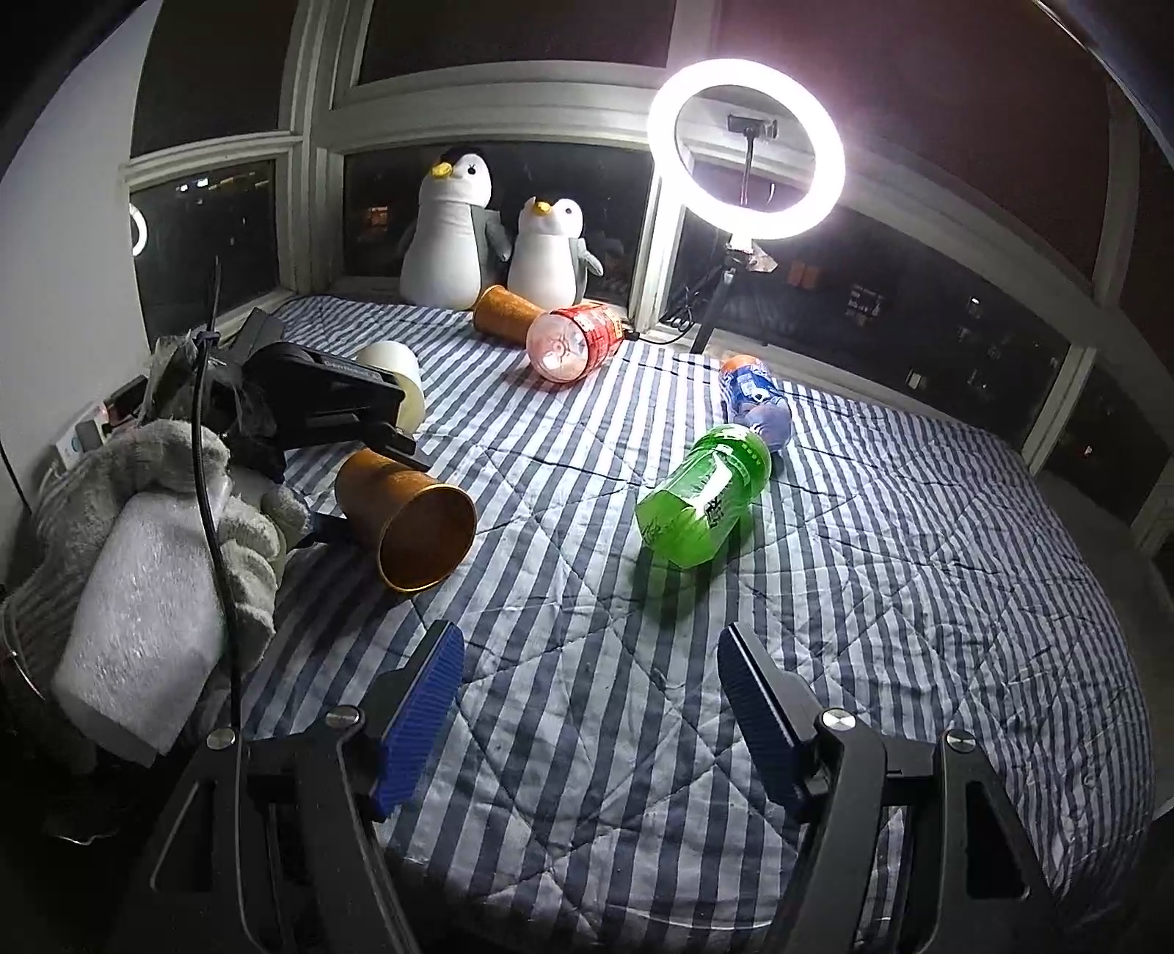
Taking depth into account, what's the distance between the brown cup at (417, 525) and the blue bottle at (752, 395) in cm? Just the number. 33.4
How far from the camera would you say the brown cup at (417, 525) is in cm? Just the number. 28.7
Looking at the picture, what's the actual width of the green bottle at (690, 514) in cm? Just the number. 5.6
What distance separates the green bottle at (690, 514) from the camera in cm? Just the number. 28.5
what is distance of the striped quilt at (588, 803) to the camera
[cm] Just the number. 19.0
